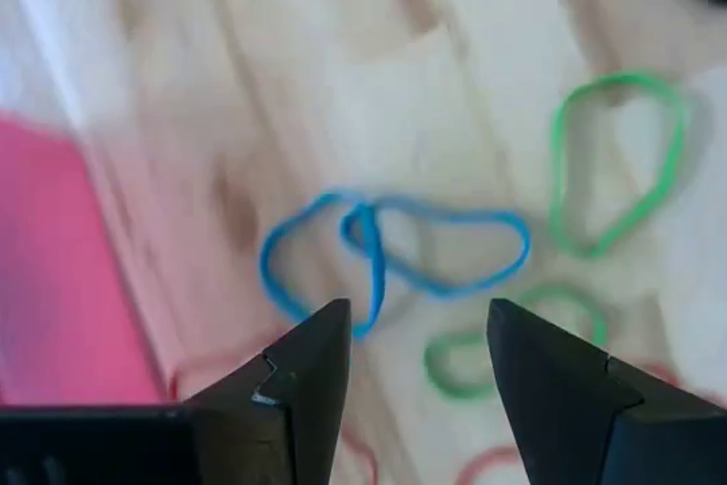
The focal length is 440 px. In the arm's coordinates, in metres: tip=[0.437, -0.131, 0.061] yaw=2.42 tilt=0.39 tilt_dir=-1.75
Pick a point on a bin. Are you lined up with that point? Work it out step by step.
Bin: pixel (22, 270)
Spot straight below the gripper: (449, 290)
Gap right in the picture ~ -0.153 m
Gap up in the picture ~ 0.010 m
Picture right, in the arm's axes = (cos(yaw), sin(yaw)) = (cos(2.42), sin(2.42)) = (-0.751, 0.661)
Picture up, in the arm's axes = (-sin(yaw), cos(yaw)) = (-0.661, -0.751)
Move = gap right * picture right + gap up * picture up = -0.153 * (-0.751, 0.661) + 0.010 * (-0.661, -0.751) = (0.108, -0.109) m
Goal = tip + move = (0.437, -0.131) + (0.108, -0.109) = (0.545, -0.240) m
Distance to move = sqrt(0.108**2 + (-0.109)**2) = 0.153 m
Lined up (within 0.02 m)? 0.153 >= 0.02, so no
